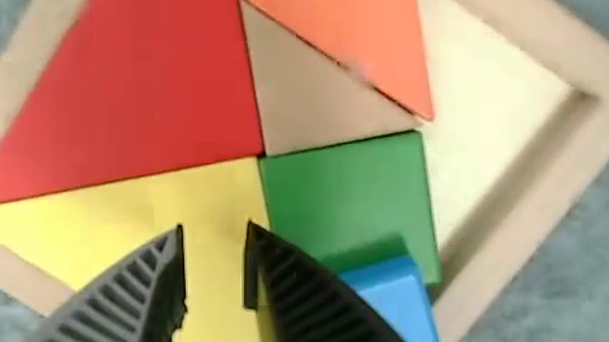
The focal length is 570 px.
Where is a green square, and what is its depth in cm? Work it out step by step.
Pixel: (351, 193)
Edges: (271, 228), (431, 207)
Apparent size = √((431 - 271)² + (228 - 207)²) = 161 px
True size ≈ 3.5 cm
Distance = focal length × true size / apparent size = 570 × 3.5 / 161 = 12.4 cm
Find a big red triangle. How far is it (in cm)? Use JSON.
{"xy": [143, 74], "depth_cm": 12.2}
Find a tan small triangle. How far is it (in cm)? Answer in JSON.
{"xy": [307, 101], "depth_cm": 12.2}
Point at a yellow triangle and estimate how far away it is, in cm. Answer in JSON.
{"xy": [92, 226], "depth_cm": 12.9}
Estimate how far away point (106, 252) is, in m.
0.130
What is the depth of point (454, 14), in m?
0.124
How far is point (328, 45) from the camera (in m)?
0.120
